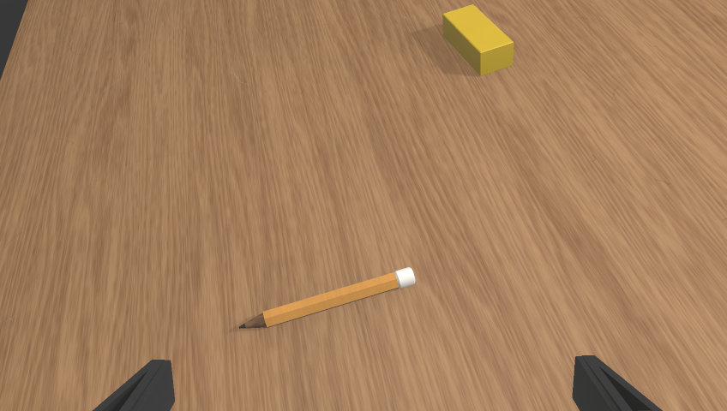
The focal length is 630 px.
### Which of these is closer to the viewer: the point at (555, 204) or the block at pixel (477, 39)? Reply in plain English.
Looking at the point at (555, 204) and the block at pixel (477, 39), the camera sits closer to the point at (555, 204).

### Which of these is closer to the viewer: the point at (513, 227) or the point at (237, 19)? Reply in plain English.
Looking at the point at (513, 227) and the point at (237, 19), the camera sits closer to the point at (513, 227).

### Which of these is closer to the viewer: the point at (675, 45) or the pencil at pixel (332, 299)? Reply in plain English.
Looking at the point at (675, 45) and the pencil at pixel (332, 299), the camera sits closer to the pencil at pixel (332, 299).

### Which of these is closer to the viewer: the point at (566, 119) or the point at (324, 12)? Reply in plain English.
Looking at the point at (566, 119) and the point at (324, 12), the camera sits closer to the point at (566, 119).

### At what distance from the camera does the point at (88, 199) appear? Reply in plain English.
The distance between the lens and the point at (88, 199) is 40.5cm.

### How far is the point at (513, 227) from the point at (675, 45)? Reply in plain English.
From the point at (513, 227) to the point at (675, 45) it is 20.4cm.

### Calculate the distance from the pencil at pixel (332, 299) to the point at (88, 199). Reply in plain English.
The segment joining the pencil at pixel (332, 299) and the point at (88, 199) has a length of 19.1cm.

